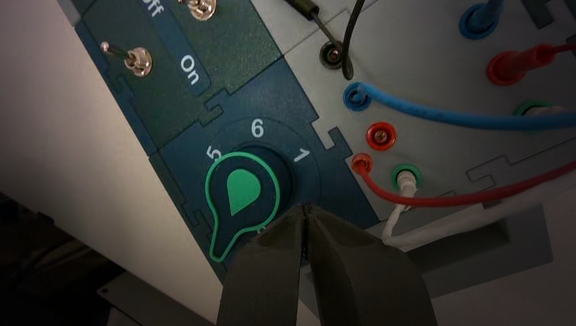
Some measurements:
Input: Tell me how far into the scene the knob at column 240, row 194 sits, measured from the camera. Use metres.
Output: 0.154 meters
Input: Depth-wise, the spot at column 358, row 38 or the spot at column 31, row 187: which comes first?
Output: the spot at column 358, row 38
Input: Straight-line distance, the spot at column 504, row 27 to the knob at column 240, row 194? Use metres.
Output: 0.144 meters
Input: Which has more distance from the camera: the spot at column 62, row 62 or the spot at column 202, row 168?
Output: the spot at column 62, row 62
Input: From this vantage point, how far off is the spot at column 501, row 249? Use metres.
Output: 0.137 meters
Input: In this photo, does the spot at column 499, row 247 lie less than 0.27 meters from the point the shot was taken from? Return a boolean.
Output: true
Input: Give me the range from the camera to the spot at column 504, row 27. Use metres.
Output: 0.124 meters
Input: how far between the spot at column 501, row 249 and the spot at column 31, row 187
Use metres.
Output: 0.474 meters
